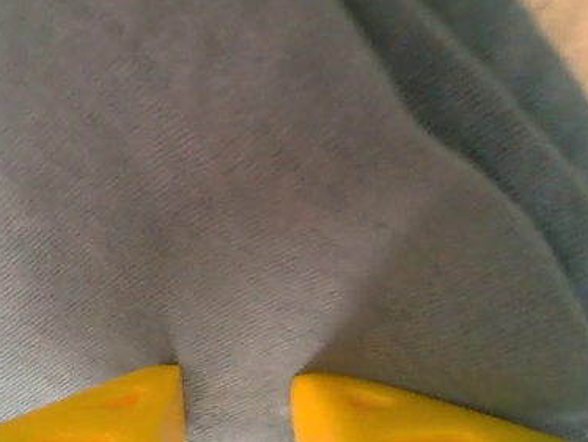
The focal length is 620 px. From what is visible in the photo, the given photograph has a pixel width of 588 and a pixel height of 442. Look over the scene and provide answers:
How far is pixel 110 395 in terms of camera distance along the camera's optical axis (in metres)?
0.080

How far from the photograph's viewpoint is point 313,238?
0.241 ft

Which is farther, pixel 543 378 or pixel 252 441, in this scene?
pixel 252 441

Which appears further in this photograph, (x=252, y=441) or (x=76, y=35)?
(x=252, y=441)

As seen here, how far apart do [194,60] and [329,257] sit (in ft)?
0.092

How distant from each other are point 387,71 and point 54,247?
0.162ft

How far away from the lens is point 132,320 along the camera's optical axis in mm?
87

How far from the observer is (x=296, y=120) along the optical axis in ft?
0.211

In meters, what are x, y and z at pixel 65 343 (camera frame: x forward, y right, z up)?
(0.092, -0.034, -0.018)

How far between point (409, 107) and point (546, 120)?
0.53 inches

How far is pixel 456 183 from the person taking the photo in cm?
6.5

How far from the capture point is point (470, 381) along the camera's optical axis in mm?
78

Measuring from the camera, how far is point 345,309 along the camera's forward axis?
0.258 ft

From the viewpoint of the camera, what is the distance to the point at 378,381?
0.085 m

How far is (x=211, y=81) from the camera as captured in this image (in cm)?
6.3

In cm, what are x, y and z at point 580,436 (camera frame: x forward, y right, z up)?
(7.8, 3.4, -2.5)

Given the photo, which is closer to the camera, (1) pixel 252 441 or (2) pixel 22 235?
(2) pixel 22 235

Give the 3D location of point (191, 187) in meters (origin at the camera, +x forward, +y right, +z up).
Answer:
(0.072, -0.012, 0.004)

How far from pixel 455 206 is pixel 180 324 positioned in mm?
42
